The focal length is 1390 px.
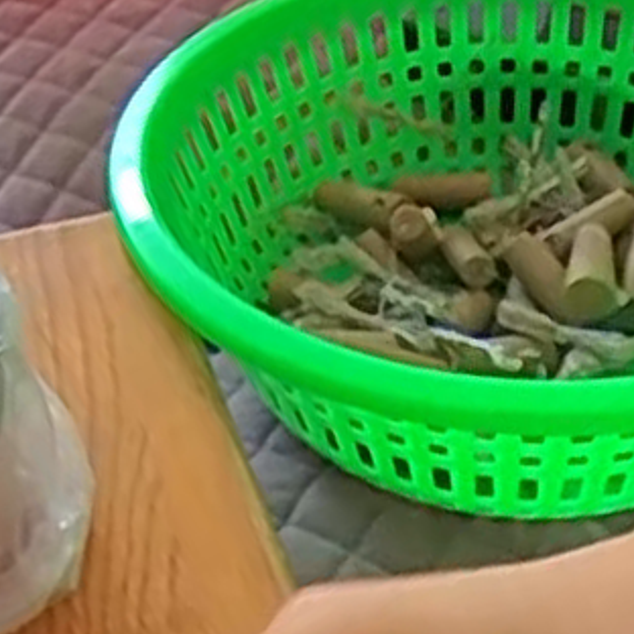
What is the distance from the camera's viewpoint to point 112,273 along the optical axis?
0.522m

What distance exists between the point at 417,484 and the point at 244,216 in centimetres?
18.3

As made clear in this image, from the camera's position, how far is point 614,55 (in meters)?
0.678

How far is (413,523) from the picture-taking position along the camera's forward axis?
549 millimetres

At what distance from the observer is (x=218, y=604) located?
16.83 inches

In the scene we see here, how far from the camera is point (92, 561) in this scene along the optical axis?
1.423 feet

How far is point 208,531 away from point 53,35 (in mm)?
397

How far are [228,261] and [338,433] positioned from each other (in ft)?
0.452

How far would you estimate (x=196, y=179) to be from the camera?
61.5 cm

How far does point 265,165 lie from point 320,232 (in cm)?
4.2

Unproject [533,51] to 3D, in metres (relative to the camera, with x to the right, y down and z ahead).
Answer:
(0.108, -0.132, 0.686)

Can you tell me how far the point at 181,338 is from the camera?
0.508m

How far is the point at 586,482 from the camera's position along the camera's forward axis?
503mm

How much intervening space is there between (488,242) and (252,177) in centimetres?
11.4

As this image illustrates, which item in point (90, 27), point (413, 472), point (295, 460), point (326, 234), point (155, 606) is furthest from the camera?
point (90, 27)

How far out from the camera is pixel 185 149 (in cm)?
60.1

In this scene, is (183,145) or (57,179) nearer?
(183,145)

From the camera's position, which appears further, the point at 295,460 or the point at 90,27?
the point at 90,27

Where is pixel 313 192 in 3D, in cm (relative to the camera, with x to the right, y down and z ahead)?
(-0.2, -6.2, 68.3)

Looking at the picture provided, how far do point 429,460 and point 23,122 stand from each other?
31.3 cm

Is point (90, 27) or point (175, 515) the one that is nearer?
point (175, 515)

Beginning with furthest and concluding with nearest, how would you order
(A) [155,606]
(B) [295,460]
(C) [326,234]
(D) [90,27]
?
1. (D) [90,27]
2. (C) [326,234]
3. (B) [295,460]
4. (A) [155,606]

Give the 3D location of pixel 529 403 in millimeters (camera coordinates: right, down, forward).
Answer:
(67, 27, 445)
